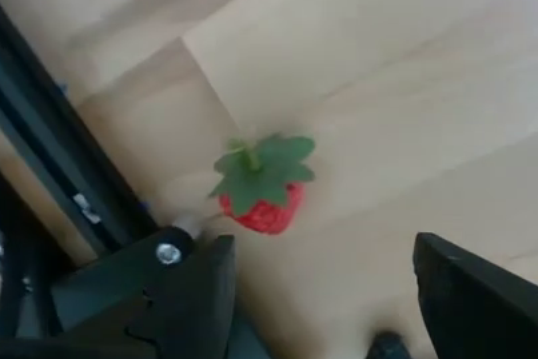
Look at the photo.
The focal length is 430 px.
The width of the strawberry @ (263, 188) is 3 cm.
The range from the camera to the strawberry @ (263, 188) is 15 cm.
